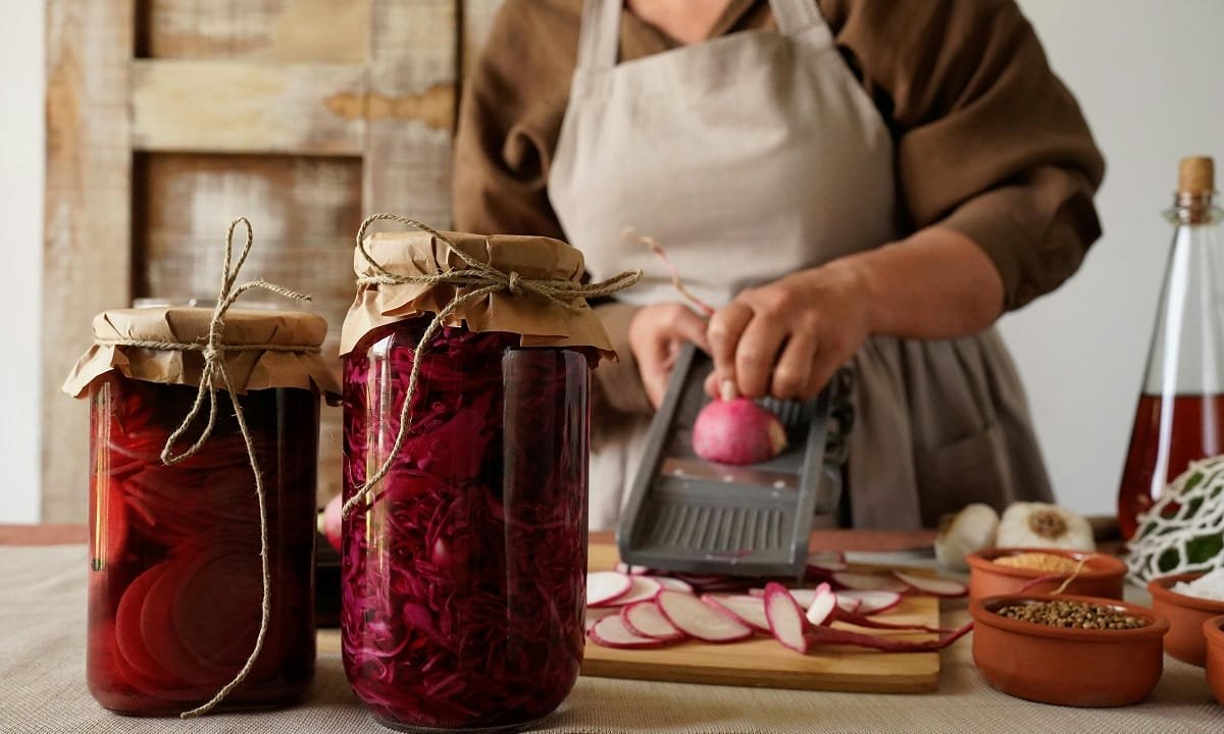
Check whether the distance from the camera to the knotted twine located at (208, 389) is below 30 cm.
no
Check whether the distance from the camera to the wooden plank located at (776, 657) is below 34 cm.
no
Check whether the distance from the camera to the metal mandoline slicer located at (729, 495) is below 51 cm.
no
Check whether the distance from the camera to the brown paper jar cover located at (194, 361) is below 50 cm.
no
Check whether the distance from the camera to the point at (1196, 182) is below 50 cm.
no
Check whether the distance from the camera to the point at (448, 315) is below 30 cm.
no
